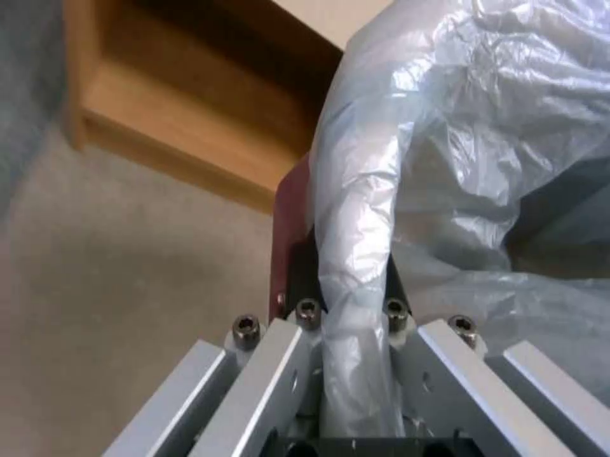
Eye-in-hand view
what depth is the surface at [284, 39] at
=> The surface at [284, 39] sits about 65.4 cm away.
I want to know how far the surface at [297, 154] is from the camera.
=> I'd estimate 57.2 cm.
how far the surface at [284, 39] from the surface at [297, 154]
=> Straight line: 21.6 cm.
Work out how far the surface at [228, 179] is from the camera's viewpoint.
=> Estimated at 49.8 cm.
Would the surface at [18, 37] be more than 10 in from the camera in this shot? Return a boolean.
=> true
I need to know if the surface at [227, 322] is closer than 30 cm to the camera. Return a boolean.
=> false
